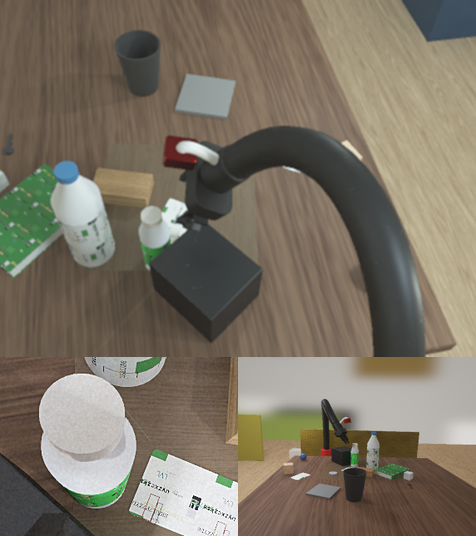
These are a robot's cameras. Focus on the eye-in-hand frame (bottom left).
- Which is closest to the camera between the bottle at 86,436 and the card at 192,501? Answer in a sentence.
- It looks like the bottle is nearer.
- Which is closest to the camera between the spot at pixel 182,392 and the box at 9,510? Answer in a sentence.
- It looks like the box at 9,510 is nearer.
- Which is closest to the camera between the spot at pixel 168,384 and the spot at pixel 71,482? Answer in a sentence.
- It looks like the spot at pixel 71,482 is nearer.
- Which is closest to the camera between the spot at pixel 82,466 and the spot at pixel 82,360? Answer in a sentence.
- It looks like the spot at pixel 82,466 is nearer.
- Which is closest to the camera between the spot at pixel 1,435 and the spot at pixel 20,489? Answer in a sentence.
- It looks like the spot at pixel 20,489 is nearer.
